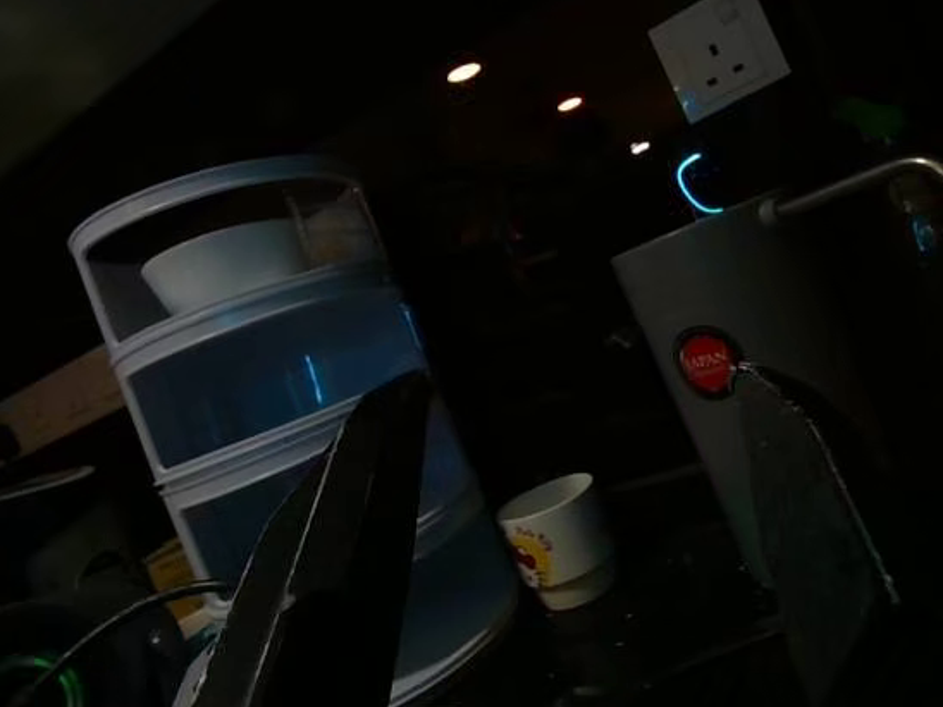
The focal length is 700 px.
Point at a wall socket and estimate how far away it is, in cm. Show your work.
Pixel: (723, 43)
Edge pixels: (694, 4), (742, 97)
Span in the image = √((742 - 694)² + (97 - 4)²) = 105 px
Actual span ≈ 8.9 cm
Depth = focal length · actual span / span in the image = 700 · 8.9 / 105 = 59.3 cm
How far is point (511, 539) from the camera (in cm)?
54.2
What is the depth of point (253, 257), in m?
0.549
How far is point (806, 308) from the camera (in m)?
0.417
